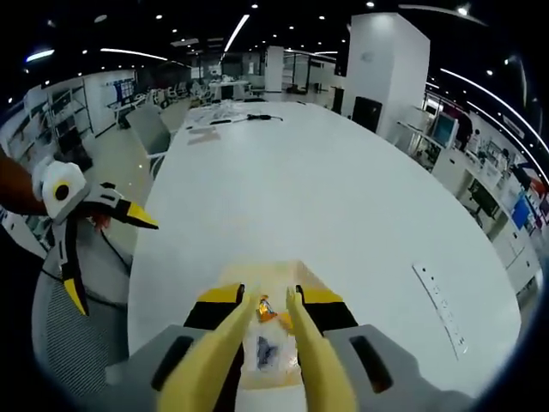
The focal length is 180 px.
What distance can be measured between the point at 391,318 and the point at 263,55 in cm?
720.3

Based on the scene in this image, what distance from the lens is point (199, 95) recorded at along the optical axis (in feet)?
16.839

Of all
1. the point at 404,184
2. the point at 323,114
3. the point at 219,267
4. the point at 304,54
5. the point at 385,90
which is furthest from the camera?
the point at 304,54

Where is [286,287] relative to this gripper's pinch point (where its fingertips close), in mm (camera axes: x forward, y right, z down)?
(147, 11, 76)

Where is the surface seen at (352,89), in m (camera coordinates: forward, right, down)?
(2.419, 1.371, -2.008)

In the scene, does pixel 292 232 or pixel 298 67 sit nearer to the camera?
pixel 292 232

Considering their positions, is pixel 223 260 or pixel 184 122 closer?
pixel 223 260

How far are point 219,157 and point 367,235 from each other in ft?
1.719

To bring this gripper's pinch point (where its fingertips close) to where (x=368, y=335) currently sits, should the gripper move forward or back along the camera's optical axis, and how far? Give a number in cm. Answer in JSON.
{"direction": "back", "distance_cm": 7.7}

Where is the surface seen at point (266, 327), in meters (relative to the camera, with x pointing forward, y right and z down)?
(0.223, -0.009, 0.177)

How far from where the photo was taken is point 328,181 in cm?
51.8

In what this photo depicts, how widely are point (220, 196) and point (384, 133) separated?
2.765m

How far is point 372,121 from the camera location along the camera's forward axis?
2.157 metres

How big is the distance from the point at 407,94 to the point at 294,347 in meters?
3.266

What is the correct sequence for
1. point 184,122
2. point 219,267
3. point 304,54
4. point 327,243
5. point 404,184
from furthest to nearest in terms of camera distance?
1. point 304,54
2. point 184,122
3. point 404,184
4. point 327,243
5. point 219,267

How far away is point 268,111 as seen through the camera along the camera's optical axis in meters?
1.181

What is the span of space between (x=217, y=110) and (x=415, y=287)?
4.186ft

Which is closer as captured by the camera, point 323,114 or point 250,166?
point 250,166

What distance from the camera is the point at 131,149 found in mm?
2910

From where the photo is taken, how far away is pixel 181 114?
4211 millimetres

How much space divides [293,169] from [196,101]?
6189 millimetres

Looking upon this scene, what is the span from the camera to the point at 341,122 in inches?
43.29

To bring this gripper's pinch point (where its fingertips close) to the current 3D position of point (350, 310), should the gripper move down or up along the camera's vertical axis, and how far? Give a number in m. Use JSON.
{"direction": "down", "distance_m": 0.117}

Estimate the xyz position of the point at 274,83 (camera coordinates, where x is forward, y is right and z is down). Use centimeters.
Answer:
(527.4, 6.4, -428.3)

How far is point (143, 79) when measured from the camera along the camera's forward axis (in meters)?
3.985

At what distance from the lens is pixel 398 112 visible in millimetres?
1994

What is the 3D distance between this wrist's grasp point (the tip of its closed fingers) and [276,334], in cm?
15.6
